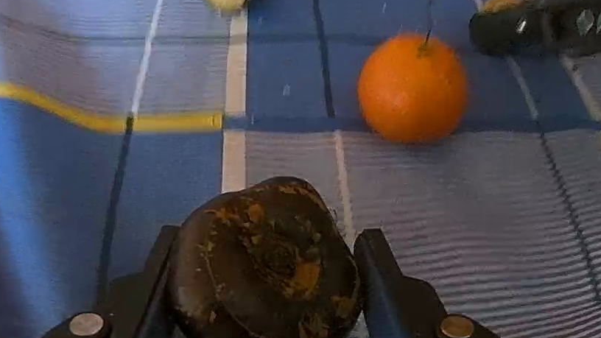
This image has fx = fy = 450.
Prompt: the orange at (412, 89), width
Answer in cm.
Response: About 4.0cm

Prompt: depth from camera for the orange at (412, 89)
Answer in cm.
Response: About 14.8cm

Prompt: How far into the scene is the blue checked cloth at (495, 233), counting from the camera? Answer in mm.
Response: About 144mm

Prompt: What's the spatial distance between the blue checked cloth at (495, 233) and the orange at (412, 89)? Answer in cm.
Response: About 6.0cm

